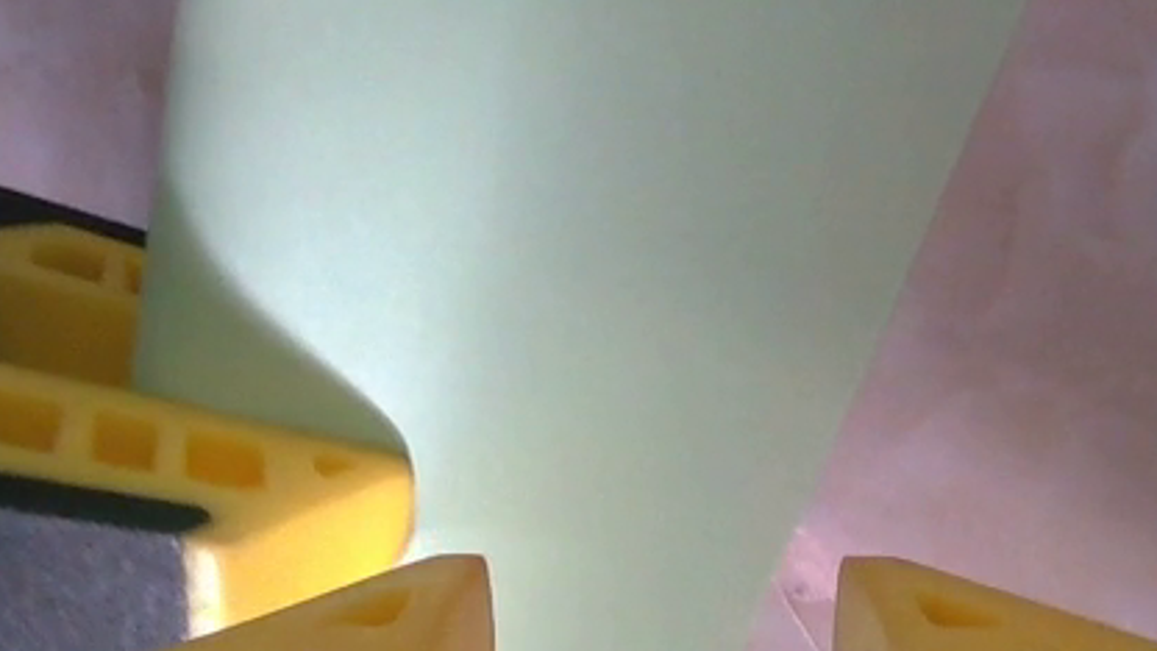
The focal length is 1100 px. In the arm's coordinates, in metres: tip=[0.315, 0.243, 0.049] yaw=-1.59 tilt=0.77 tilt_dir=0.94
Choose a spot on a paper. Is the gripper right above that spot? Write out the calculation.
Paper: pixel (568, 118)
Where the gripper would land: (875, 499)
Offset right in the image: about -0.041 m
Offset up in the image: about 0.044 m
Image right, in the arm's axes = (cos(yaw), sin(yaw)) = (cos(-1.59), sin(-1.59)) = (-0.019, -1.000)
Image up, in the arm's axes = (-sin(yaw), cos(yaw)) = (1.000, -0.019)
Move = offset right * image right + offset up * image up = -0.041 * (-0.019, -1.000) + 0.044 * (1.000, -0.019) = (0.045, 0.040) m
New position = tip + move = (0.315, 0.243) + (0.045, 0.040) = (0.360, 0.283) m
Length of the move = sqrt(0.045^2 + 0.040^2) = 0.060 m
Lined up (within 0.02 m)? 0.060 >= 0.02, so no
